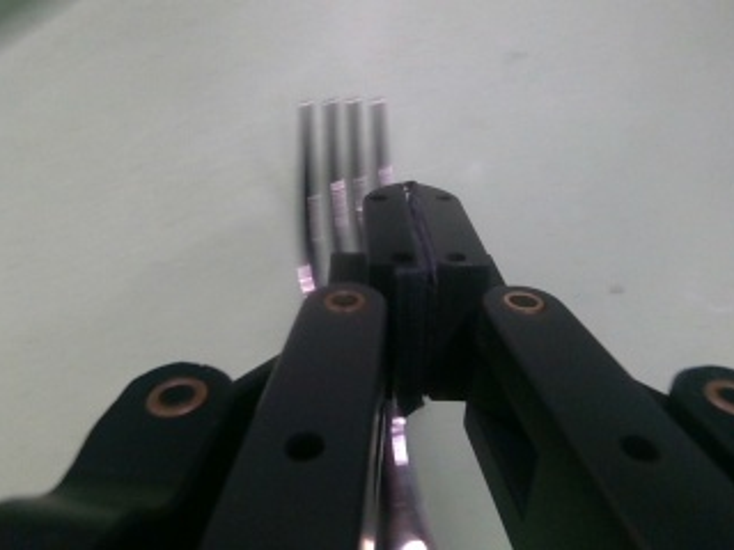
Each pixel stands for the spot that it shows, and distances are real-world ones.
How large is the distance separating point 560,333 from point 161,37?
4.43 inches

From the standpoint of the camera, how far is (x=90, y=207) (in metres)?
0.11

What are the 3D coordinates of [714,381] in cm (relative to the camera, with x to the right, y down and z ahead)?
(4.6, 1.4, 6.5)

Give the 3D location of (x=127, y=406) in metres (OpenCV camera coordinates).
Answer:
(-0.029, 0.016, 0.061)

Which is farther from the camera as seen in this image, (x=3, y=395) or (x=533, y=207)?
(x=533, y=207)

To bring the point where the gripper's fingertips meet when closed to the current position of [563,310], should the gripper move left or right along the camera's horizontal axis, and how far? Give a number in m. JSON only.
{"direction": "right", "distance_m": 0.025}

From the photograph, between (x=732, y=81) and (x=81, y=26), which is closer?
(x=81, y=26)

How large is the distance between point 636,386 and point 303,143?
0.303ft

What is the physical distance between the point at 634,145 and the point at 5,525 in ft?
0.54

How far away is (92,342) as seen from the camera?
0.354ft

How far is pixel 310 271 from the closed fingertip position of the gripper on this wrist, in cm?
2.4

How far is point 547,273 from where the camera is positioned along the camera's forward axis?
13.4cm

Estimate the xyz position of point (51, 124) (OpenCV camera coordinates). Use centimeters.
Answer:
(-7.1, -3.4, 11.2)

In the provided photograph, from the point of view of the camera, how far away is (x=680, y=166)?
14.9 centimetres

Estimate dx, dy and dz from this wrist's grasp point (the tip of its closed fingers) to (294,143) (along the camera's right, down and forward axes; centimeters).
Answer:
(-2.4, -2.8, 1.6)

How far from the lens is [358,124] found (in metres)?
0.13

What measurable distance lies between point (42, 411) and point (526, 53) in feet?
0.50

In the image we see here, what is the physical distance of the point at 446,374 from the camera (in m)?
0.09

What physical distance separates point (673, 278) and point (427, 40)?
98mm

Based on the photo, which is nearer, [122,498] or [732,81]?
[122,498]

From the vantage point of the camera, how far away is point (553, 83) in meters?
0.14

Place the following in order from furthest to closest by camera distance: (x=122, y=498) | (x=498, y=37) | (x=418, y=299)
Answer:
(x=498, y=37)
(x=418, y=299)
(x=122, y=498)

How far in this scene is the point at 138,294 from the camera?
11.1 centimetres

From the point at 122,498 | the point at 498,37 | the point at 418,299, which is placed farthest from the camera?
the point at 498,37

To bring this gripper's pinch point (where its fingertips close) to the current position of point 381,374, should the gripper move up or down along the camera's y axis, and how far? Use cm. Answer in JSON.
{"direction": "down", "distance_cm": 1.8}

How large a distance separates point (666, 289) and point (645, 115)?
0.175ft

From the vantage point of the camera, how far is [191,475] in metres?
0.05
